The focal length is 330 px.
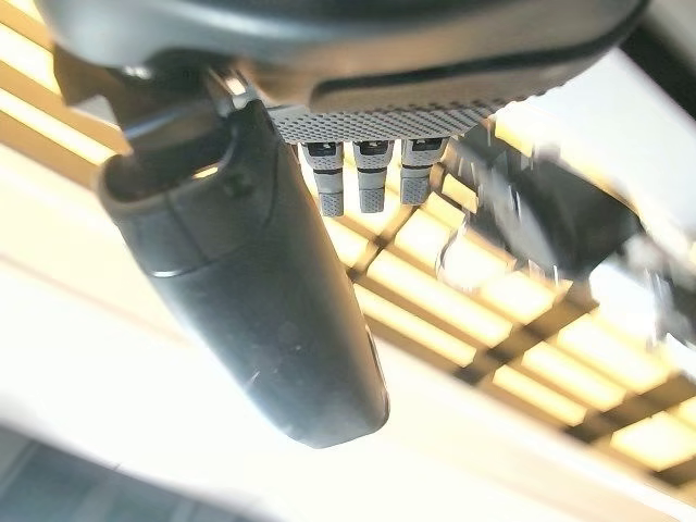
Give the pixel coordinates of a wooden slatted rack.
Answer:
(511, 315)

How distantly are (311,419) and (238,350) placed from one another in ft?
0.09

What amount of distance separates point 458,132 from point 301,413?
0.09m

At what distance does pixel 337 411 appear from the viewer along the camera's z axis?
3.20 inches

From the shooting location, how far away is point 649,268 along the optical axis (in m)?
0.27

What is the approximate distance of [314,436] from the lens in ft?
0.28

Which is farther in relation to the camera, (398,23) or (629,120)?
(629,120)

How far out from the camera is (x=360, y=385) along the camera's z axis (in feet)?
0.27

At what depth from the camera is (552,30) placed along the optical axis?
0.05 meters

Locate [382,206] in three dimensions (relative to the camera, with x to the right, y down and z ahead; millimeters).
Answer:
(18, -35, 174)

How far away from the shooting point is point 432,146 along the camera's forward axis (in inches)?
5.08

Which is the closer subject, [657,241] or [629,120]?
[629,120]

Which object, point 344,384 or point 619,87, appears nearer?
point 344,384

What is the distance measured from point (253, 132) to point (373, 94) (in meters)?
0.03

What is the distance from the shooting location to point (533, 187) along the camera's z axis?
0.23 metres

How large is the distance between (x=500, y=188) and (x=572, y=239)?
5.8cm

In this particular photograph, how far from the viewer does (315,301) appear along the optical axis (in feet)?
0.21

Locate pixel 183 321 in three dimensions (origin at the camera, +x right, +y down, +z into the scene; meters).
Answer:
(-0.031, 0.009, 0.062)
